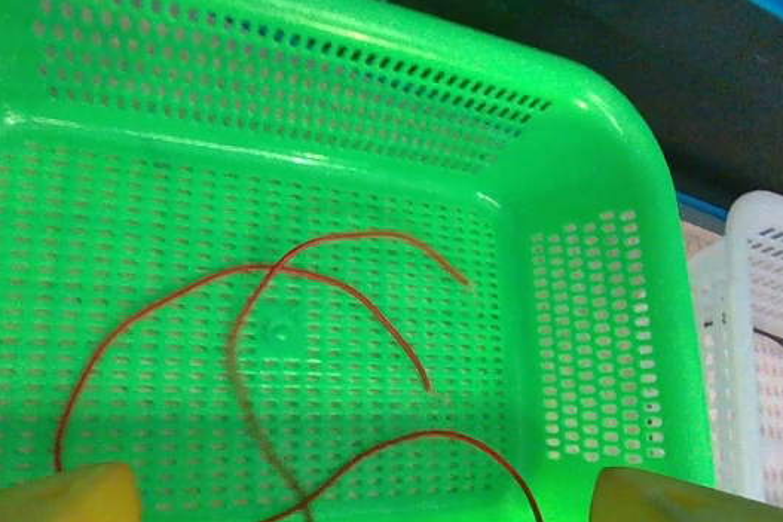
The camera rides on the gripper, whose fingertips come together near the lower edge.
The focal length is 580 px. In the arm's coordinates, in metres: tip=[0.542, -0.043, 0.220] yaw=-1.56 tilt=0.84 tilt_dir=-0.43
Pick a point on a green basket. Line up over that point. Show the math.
Green basket: pixel (125, 115)
Going straight down, the gripper lands at: (183, 461)
Gap right in the image: about -0.043 m
Gap up in the image: about 0.161 m
Image right, in the arm's axes = (cos(yaw), sin(yaw)) = (cos(-1.56), sin(-1.56)) = (0.011, -1.000)
Image up, in the arm's axes = (-sin(yaw), cos(yaw)) = (1.000, 0.011)
Move = gap right * image right + gap up * image up = -0.043 * (0.011, -1.000) + 0.161 * (1.000, 0.011) = (0.161, 0.045) m
New position = tip + move = (0.542, -0.043) + (0.161, 0.045) = (0.703, 0.002) m
Distance to move = sqrt(0.161^2 + 0.045^2) = 0.167 m
Lined up before moving (within 0.02 m)? 0.167 >= 0.02, so no
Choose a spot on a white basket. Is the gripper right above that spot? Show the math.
White basket: pixel (762, 278)
Going straight down, the gripper lands at: (183, 461)
Gap right in the image: about 0.375 m
Gap up in the image: about 0.120 m
Image right, in the arm's axes = (cos(yaw), sin(yaw)) = (cos(-1.56), sin(-1.56)) = (0.011, -1.000)
Image up, in the arm's axes = (-sin(yaw), cos(yaw)) = (1.000, 0.011)
Move = gap right * image right + gap up * image up = 0.375 * (0.011, -1.000) + 0.120 * (1.000, 0.011) = (0.124, -0.374) m
New position = tip + move = (0.542, -0.043) + (0.124, -0.374) = (0.666, -0.417) m
Distance to move = sqrt(0.124^2 + (-0.374)^2) = 0.394 m
Lined up (within 0.02 m)? 0.394 >= 0.02, so no
